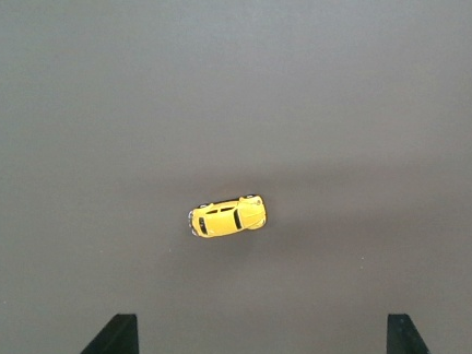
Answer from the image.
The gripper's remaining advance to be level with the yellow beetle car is 43 cm.
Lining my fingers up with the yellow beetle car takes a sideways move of 8 cm left.
